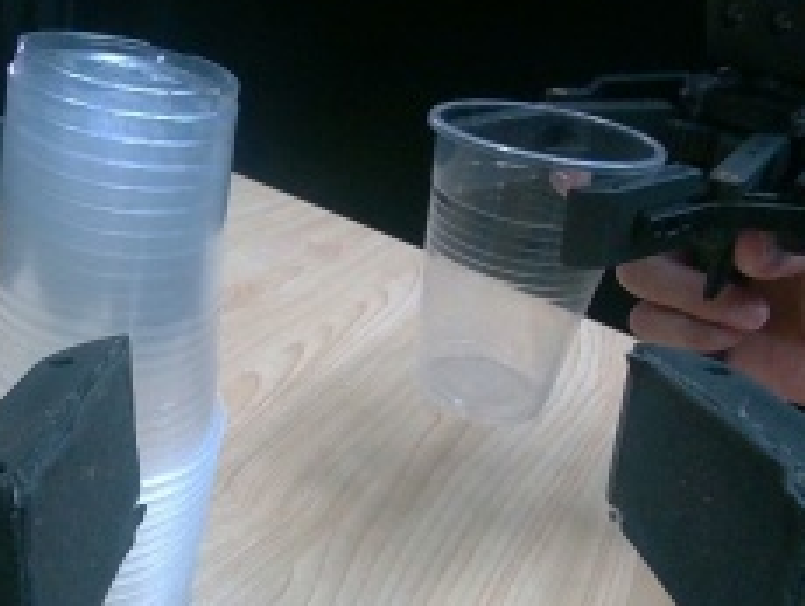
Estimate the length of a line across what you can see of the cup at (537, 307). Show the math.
Actual size ≈ 10.7 cm
Opposite edges: (531, 417), (549, 106)
Size in the image = √((549 - 531)² + (417 - 106)²) = 312 px
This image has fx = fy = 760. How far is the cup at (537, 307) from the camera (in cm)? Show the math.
Distance = focal length × actual size / size in the image = 760 × 10.7 / 312 = 26.1 cm
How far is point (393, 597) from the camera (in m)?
0.30
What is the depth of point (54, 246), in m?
0.17
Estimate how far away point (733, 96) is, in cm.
25.2
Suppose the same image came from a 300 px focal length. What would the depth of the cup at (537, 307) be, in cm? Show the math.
Distance = focal length × actual size / size in the image = 300 × 10.7 / 312 = 10.3 cm
